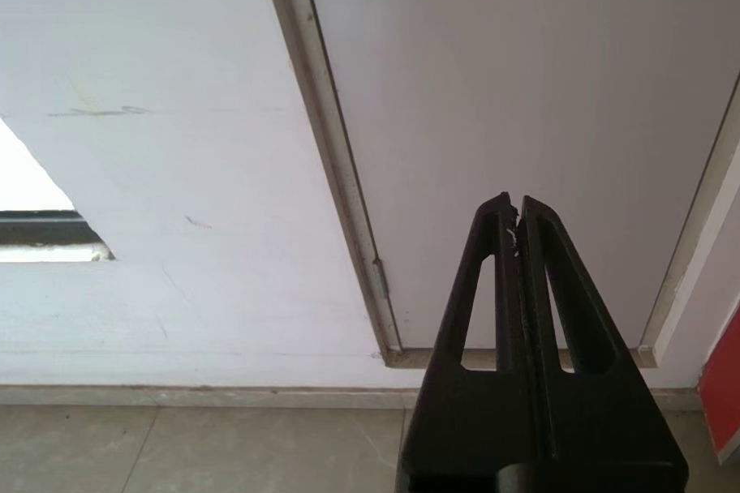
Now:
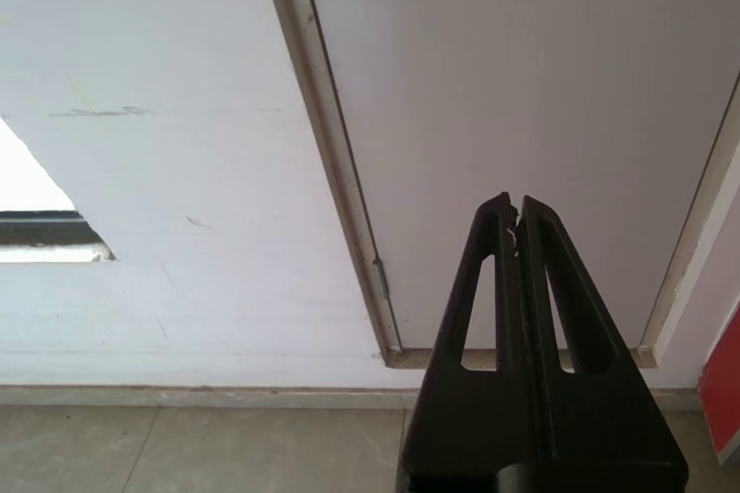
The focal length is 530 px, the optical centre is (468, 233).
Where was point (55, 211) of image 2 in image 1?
[54, 210]
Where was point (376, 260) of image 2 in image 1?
[376, 260]
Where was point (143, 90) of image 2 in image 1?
[142, 89]
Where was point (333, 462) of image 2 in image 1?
[332, 462]
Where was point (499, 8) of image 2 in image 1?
[499, 7]
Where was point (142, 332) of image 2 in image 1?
[141, 331]
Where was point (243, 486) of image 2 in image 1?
[242, 486]
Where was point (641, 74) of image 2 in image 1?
[641, 73]
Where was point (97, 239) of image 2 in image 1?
[97, 239]
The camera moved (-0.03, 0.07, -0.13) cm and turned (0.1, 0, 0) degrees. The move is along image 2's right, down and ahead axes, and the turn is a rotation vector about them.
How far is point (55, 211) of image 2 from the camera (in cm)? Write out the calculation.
Match in image 1: (54, 210)
Lens distortion: small
Corrected for the turn = (54, 210) rotated by (-0.1, 0, 0) degrees = (54, 211)
Parallax in x = 54 - 55 = -1 px, too small to triangulate
Depth ≈ 90.2 cm
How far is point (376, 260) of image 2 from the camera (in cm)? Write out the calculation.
Match in image 1: (376, 260)
Lens distortion: small
Corrected for the turn = (376, 260) rotated by (-0.1, 0, 0) degrees = (376, 261)
Parallax in y = 261 - 260 = 1 px, too small to triangulate
Depth ≈ 91.0 cm
